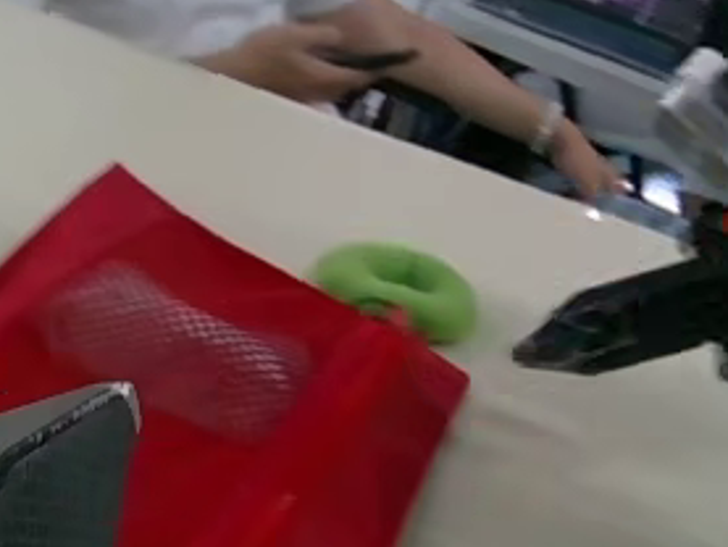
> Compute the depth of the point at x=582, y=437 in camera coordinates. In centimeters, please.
40.5 centimeters
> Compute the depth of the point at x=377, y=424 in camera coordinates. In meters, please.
0.357 meters
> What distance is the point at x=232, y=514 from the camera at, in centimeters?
29.1 centimeters
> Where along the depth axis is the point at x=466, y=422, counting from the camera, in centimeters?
39.2 centimeters
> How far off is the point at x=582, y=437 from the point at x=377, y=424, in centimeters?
9.6 centimeters
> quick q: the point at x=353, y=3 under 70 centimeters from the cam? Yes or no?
no
